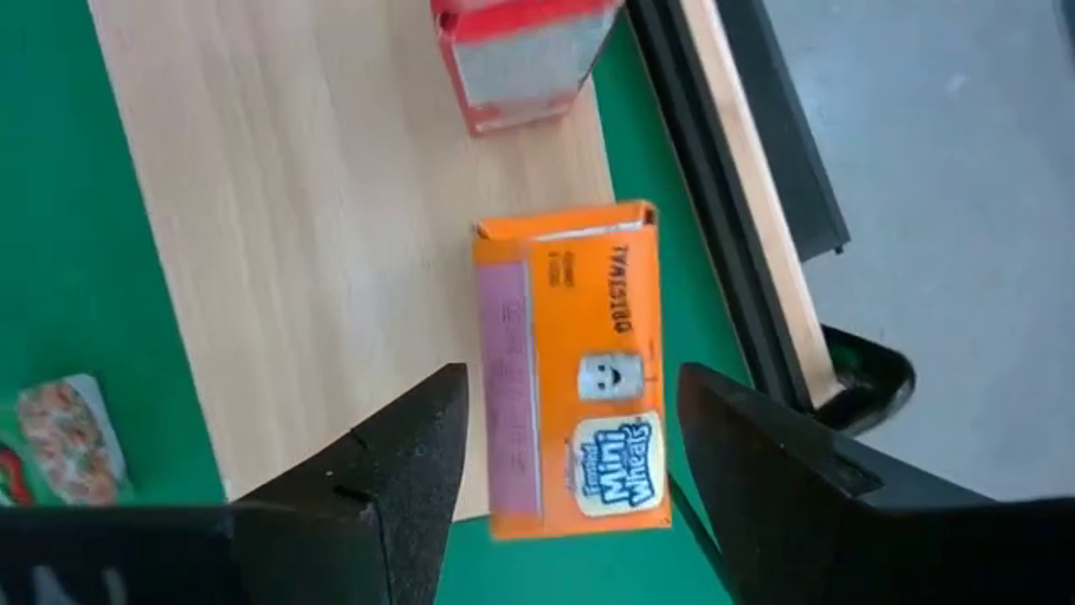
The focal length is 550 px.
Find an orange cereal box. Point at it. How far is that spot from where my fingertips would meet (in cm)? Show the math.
Where the fingertips would meet: at (588, 394), depth ≈ 10.9 cm
Orange cereal box: at (573, 368), depth ≈ 11.4 cm
Forward = object depth − fingertip depth = 11.4 − 10.9 = 0.5 cm
Right of the fingertips ≈ -0.3 cm
Down from the fingertips ≈ -0.4 cm
Total distance = √(forward² + right² + down²) = √(0.5² + (-0.3)² + (-0.4)²) = 0.7 cm
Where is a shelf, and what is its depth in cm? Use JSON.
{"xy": [319, 252], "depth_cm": 23.5}
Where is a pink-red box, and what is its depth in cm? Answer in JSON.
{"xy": [516, 61], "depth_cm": 13.3}
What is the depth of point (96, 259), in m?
0.275
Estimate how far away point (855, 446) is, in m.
0.071
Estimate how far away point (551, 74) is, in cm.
15.4
